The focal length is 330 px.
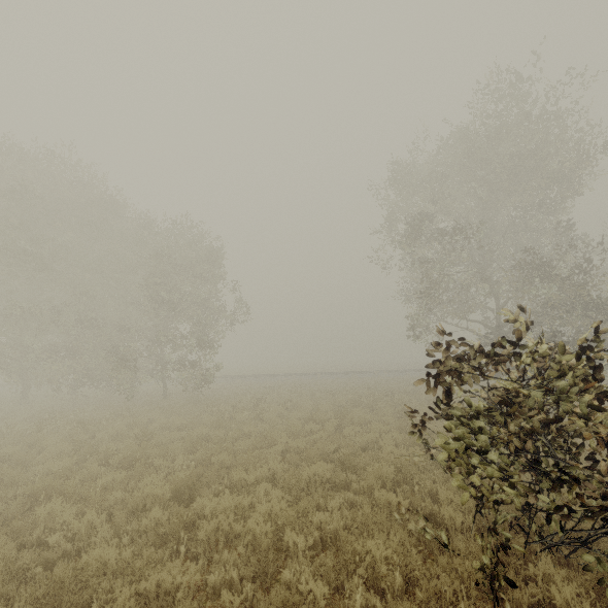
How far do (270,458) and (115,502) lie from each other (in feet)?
12.9

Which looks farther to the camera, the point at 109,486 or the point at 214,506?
the point at 109,486

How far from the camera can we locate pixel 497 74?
648 inches

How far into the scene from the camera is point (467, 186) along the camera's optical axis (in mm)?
18341

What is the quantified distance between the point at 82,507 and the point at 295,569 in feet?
15.4

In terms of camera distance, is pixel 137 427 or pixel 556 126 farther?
pixel 556 126

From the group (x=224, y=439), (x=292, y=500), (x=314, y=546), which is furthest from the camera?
(x=224, y=439)

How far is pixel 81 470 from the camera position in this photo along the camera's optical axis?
9.17 m

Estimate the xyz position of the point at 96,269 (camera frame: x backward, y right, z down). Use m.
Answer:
(-20.05, -12.47, -2.07)

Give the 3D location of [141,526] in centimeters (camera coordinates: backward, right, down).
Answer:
(-592, -287, 394)

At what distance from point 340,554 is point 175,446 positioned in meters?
7.03

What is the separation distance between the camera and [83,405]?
20043 millimetres

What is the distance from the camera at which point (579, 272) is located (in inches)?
584

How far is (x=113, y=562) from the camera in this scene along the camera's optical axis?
4.60 meters

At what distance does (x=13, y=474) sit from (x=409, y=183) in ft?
73.1

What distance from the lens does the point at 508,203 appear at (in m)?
17.3

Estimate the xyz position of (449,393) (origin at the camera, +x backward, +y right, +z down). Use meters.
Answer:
(-4.36, 1.95, 1.19)

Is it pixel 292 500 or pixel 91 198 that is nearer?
pixel 292 500

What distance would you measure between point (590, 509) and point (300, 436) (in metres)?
8.63

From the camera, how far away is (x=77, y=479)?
8055 millimetres

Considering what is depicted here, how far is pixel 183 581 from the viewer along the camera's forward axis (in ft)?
14.3

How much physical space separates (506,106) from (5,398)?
34.3m

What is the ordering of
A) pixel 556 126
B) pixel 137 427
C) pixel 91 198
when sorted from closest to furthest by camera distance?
pixel 137 427
pixel 556 126
pixel 91 198
